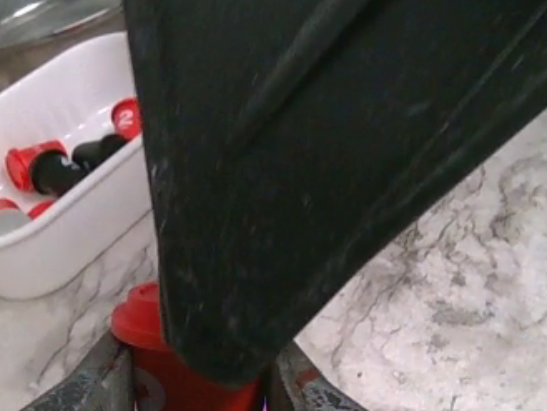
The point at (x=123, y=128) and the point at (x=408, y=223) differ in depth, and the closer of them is the point at (x=408, y=223).
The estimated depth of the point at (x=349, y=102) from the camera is 8.4 centimeters.
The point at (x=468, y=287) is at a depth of 37.1 centimeters.
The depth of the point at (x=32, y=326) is 39.7 centimeters.
